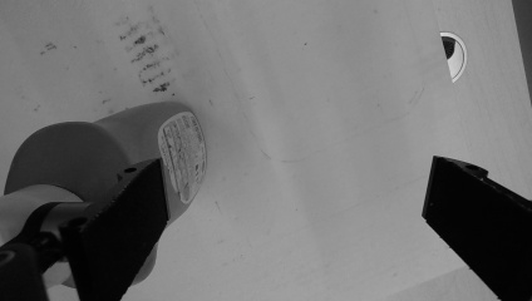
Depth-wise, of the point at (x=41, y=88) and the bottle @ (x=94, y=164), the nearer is the bottle @ (x=94, y=164).
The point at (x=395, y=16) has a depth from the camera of 255 mm.
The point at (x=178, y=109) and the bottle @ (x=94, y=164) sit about 123 mm from each other.
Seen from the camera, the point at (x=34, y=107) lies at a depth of 256 mm.
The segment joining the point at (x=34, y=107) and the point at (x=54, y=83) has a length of 31 mm.
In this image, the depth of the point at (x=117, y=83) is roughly 255 mm.
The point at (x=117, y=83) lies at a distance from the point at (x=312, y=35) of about 189 mm.
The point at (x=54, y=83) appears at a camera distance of 253 mm.
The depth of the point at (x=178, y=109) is 226 mm.
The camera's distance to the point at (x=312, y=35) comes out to 255 mm.
